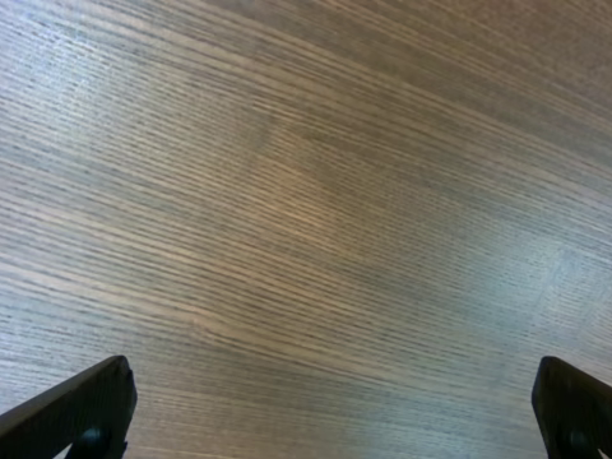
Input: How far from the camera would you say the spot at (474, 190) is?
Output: It's about 191 millimeters away.
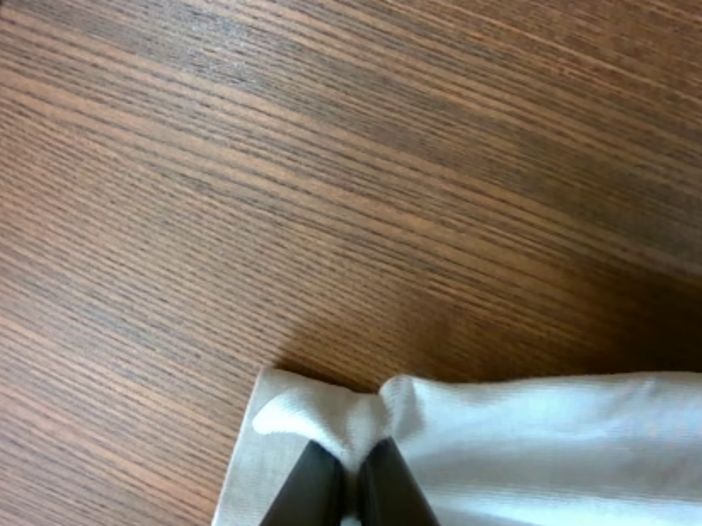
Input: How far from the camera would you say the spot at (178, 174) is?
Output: It's about 146 millimeters away.
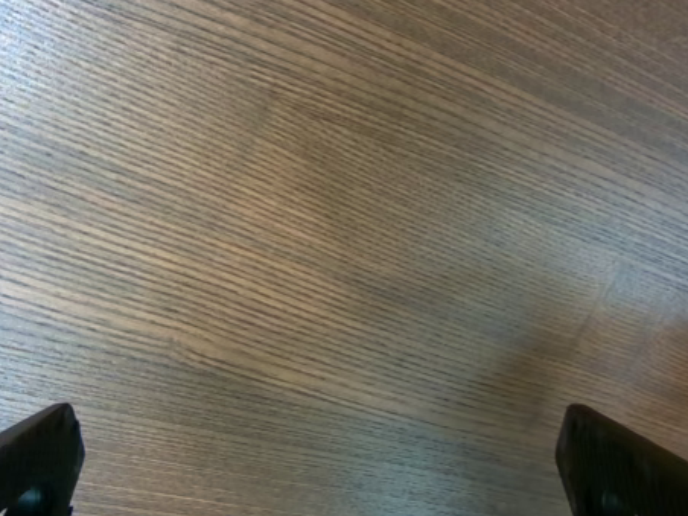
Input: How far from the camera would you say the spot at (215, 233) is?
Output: It's about 171 millimeters away.
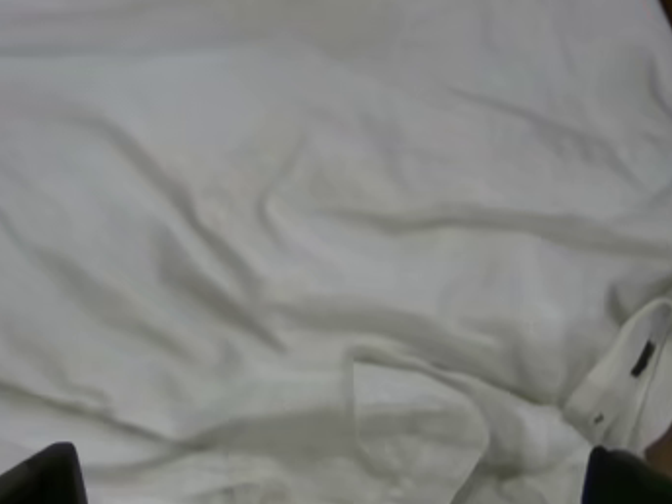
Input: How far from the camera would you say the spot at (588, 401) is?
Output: It's about 251 millimeters away.
